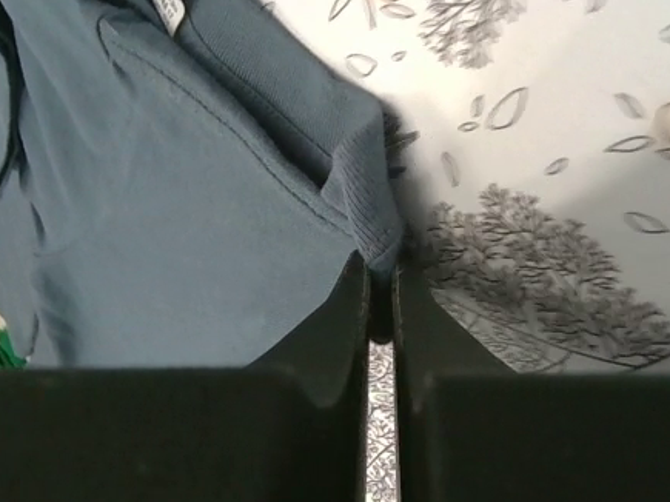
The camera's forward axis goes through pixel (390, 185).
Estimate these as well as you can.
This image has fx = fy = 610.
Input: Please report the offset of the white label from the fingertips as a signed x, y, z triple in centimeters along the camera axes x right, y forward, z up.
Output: (-6.1, 2.1, 7.1)
